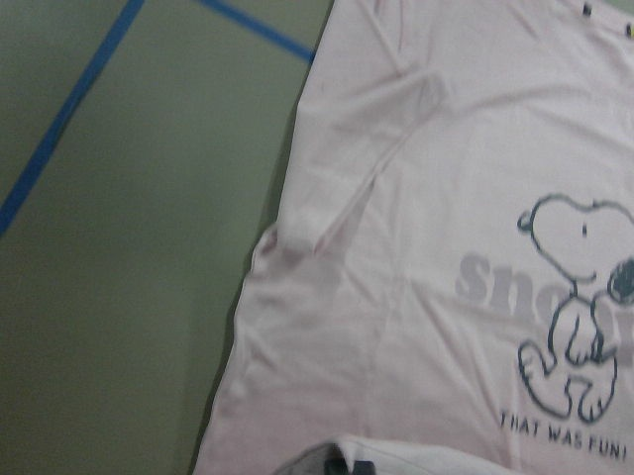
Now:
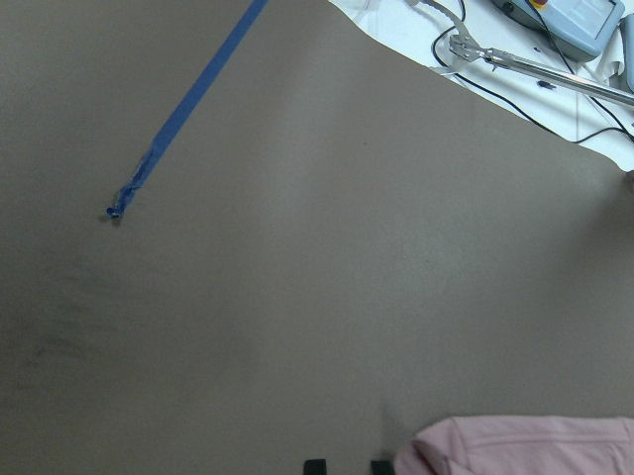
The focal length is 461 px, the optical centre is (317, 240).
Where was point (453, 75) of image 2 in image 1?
out of view
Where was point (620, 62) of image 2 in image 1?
out of view
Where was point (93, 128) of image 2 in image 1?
out of view
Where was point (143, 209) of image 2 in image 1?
out of view
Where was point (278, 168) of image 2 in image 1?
out of view
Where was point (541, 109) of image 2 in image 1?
out of view
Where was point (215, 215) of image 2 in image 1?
out of view
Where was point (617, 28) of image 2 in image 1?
out of view
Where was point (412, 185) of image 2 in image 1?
out of view
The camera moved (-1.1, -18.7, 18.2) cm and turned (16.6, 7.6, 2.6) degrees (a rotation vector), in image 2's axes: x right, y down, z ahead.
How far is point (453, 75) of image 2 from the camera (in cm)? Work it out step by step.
In image 1: out of view, so can't triangulate
Depth ≈ 58.4 cm
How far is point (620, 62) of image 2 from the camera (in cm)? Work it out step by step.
In image 1: out of view, so can't triangulate
Depth ≈ 69.3 cm
